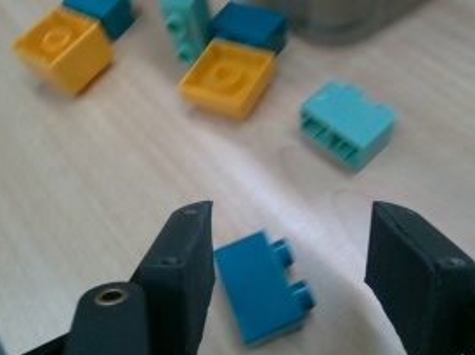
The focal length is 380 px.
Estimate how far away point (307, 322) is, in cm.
12.3
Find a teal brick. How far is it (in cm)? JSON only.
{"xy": [345, 122], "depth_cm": 13.9}
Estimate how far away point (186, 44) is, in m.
0.174
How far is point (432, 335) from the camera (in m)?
0.070
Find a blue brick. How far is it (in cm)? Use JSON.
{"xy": [267, 290], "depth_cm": 11.4}
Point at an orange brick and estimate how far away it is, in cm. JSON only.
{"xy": [229, 78], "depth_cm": 16.8}
